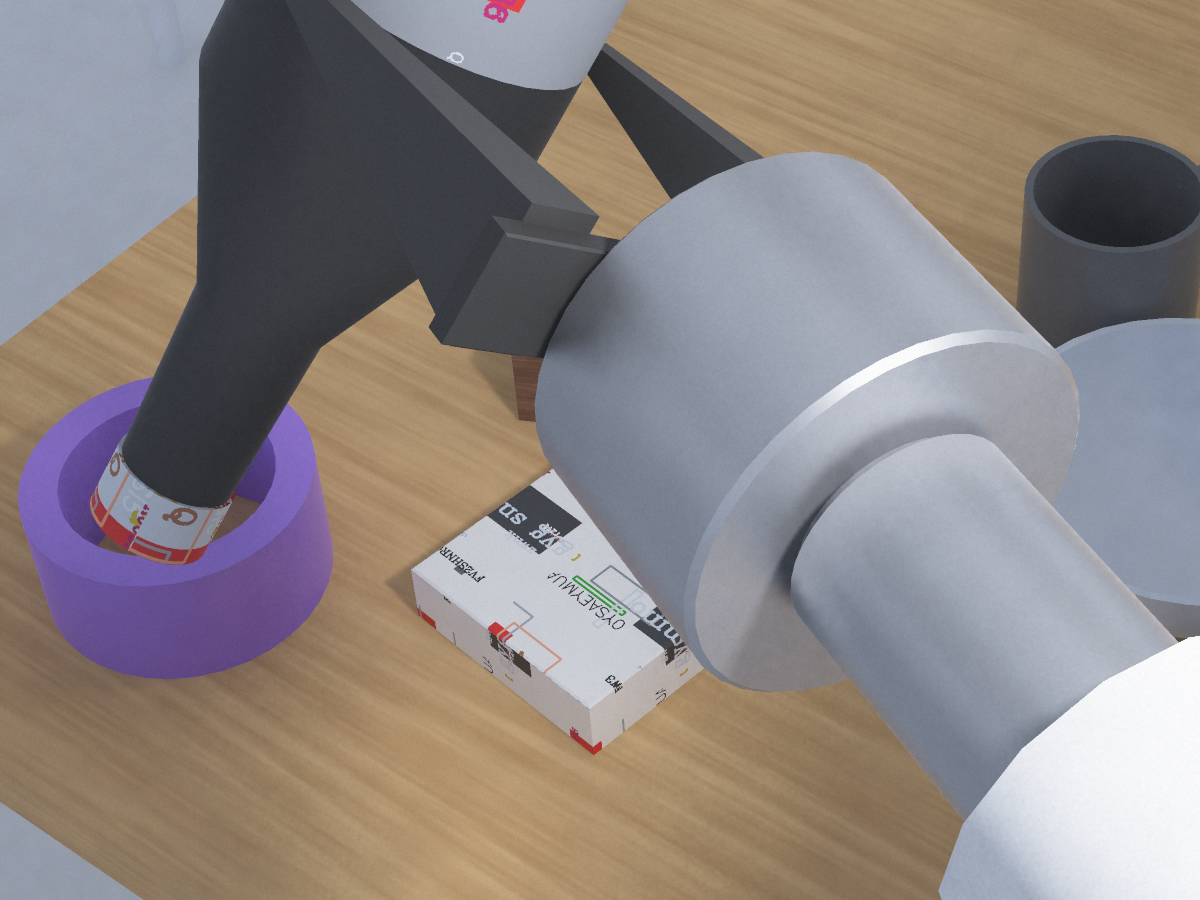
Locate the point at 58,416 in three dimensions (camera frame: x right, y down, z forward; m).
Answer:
(-0.207, -0.013, 0.995)

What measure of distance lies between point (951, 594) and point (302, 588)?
1.690 feet

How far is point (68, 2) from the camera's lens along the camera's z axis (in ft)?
9.182

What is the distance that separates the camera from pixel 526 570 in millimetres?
889

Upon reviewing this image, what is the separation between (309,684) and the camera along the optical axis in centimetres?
89.3

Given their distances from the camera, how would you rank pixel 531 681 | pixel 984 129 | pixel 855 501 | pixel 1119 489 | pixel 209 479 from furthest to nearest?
pixel 984 129 > pixel 1119 489 > pixel 531 681 > pixel 209 479 > pixel 855 501

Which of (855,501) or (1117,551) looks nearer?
(855,501)

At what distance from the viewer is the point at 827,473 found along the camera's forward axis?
0.432 meters

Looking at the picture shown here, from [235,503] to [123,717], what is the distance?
0.104 m

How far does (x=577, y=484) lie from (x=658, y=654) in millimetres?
401

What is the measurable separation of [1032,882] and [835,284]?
0.108 meters

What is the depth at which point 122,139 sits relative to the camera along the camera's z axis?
262.3 cm

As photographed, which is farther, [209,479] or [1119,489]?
[1119,489]

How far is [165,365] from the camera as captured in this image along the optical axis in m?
0.596

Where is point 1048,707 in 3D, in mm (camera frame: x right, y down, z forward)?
(69, 40, 399)

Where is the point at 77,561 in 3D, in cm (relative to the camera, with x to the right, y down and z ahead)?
(-17.6, 3.8, 87.4)

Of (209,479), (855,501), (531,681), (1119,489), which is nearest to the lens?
(855,501)

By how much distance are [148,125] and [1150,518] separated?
1.872 meters

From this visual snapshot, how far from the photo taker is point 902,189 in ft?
3.477

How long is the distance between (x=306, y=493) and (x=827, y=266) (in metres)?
0.477

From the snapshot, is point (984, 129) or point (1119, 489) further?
point (984, 129)

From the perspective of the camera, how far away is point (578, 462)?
459 millimetres

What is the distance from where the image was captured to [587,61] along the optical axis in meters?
0.551
